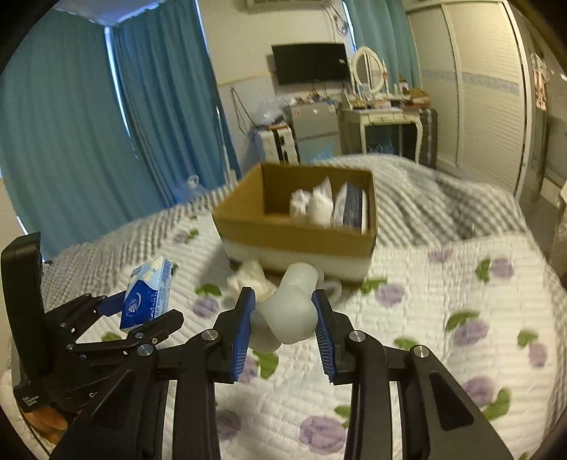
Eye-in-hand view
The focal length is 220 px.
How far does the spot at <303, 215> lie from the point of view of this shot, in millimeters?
Its depth is about 346 millimeters.
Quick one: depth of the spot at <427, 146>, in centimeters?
About 179.1 centimeters.
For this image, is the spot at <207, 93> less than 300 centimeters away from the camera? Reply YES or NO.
YES
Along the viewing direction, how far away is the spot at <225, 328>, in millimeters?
Its depth is about 83 millimeters.
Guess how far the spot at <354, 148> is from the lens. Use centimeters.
Maybe 186.9 centimeters.
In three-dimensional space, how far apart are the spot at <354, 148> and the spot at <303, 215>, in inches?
Looks like 72.8 inches.
